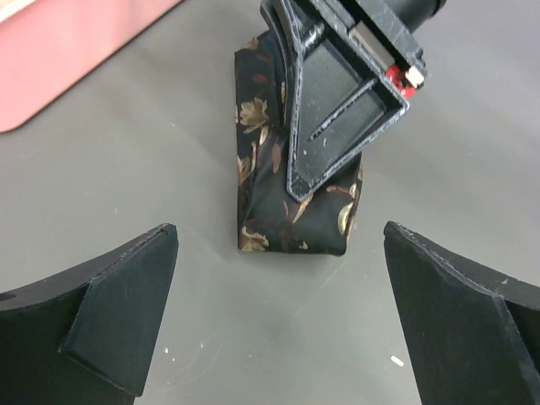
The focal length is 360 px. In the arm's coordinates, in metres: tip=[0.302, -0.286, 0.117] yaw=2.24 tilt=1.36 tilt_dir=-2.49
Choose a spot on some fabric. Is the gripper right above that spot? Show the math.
Fabric: pixel (277, 224)
Going straight down, the gripper lands at: (269, 285)
Error right in the picture ≈ 0.002 m
Error up in the picture ≈ 0.025 m
Picture right, in the arm's axes = (cos(yaw), sin(yaw)) = (cos(2.24), sin(2.24)) = (-0.620, 0.784)
Picture up, in the arm's axes = (-sin(yaw), cos(yaw)) = (-0.784, -0.620)
Move = error right × picture right + error up × picture up = 0.002 × (-0.620, 0.784) + 0.025 × (-0.784, -0.620) = (-0.021, -0.014) m
Target = tip + move = (0.302, -0.286) + (-0.021, -0.014) = (0.281, -0.300) m
Length of the move = √((-0.021)² + (-0.014)²) = 0.025 m
Lined up (within 0.02 m)? 0.025 ≥ 0.02, so no
